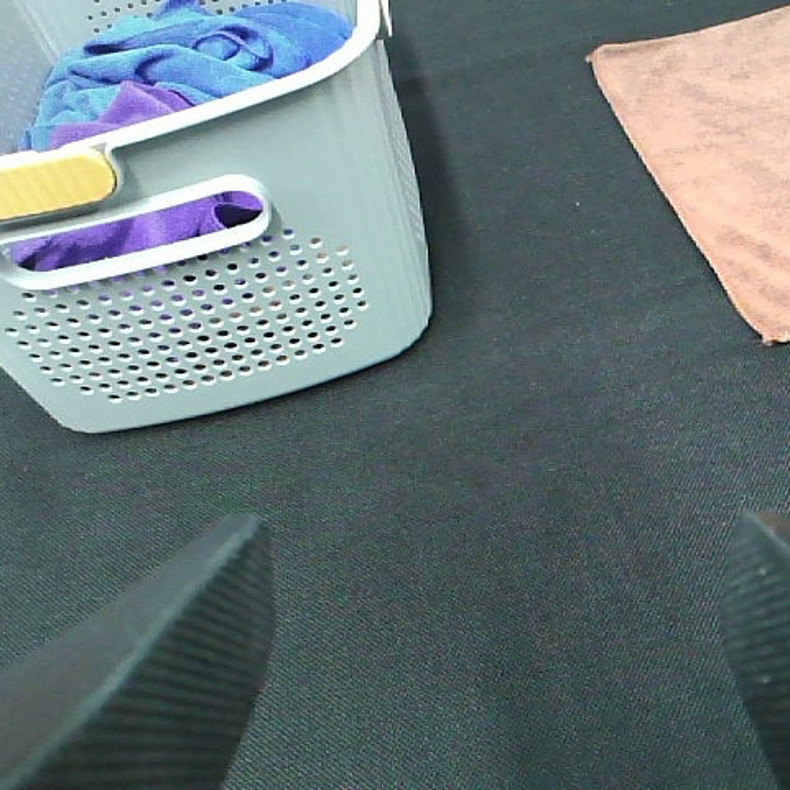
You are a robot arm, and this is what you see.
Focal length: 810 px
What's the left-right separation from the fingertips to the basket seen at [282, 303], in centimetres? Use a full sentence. The left/right gap between the gripper fingers and the basket seen at [282, 303] measures 10.5 cm left.
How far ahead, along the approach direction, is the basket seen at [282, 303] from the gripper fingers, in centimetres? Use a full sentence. The axial distance from the jaws to the basket seen at [282, 303] is 29.6 cm.
